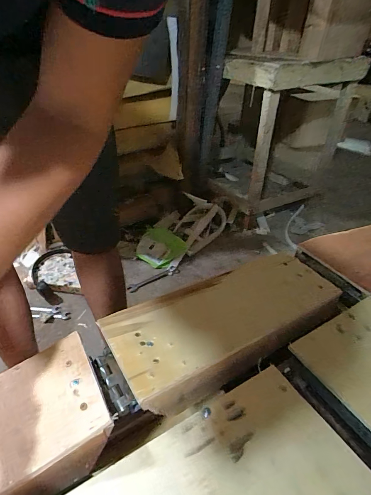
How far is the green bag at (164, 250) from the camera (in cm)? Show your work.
Opposite edges: (144, 233), (182, 256)
True span parallel to the image plane ≈ 19.5 cm
Apparent span = √((182 - 144)² + (256 - 233)²) = 44 px
Focal length ≈ 300 px
Distance from the camera = focal length · true span / apparent span = 300 · 19.5 / 44 = 133.0 cm
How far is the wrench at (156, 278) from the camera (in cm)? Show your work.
Opposite edges: (127, 291), (178, 267)
True span parallel to the image plane ≈ 22.8 cm
Apparent span = √((178 - 127)² + (291 - 267)²) = 56 px
Distance from the camera = focal length · true span / apparent span = 300 · 22.8 / 56 = 122.1 cm
